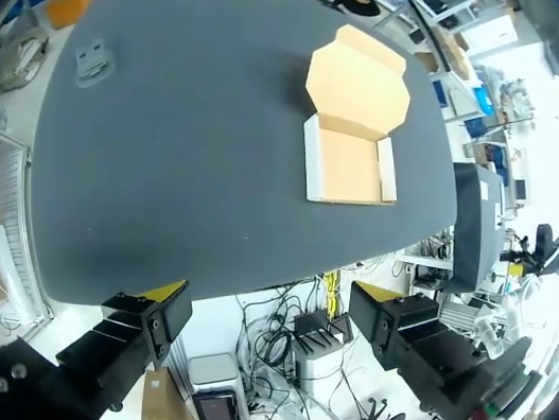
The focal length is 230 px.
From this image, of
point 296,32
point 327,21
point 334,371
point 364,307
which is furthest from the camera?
point 334,371

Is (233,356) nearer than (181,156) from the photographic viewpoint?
No

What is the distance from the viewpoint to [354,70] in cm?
32.9

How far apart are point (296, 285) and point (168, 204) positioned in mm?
954

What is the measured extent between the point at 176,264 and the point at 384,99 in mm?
484

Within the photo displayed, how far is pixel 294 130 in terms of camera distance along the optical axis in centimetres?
37.8

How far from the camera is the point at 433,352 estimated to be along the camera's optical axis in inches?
1.88

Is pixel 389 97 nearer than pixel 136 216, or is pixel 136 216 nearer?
pixel 136 216

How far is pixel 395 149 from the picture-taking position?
0.497 metres

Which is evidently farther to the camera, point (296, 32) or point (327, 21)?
point (327, 21)

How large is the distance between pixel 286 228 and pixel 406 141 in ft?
1.418

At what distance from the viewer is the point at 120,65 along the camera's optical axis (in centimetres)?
25.0

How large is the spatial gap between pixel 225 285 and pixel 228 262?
0.124 ft

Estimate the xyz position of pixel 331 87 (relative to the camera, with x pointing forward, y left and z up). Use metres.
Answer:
(0.334, -0.091, 0.209)

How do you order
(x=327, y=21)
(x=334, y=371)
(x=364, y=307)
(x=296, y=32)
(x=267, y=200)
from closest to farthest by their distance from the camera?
(x=364, y=307), (x=267, y=200), (x=296, y=32), (x=327, y=21), (x=334, y=371)

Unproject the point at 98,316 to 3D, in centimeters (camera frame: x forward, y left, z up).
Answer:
(75.6, 91.3, -55.0)

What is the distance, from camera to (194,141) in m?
0.310

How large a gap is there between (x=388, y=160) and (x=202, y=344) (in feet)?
3.579

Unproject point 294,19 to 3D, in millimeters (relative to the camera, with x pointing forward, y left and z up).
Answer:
(394, -42, 460)

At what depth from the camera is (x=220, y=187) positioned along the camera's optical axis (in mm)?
325

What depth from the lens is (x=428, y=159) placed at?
57.2 cm

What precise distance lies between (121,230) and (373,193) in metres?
0.475

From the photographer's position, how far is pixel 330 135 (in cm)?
41.1
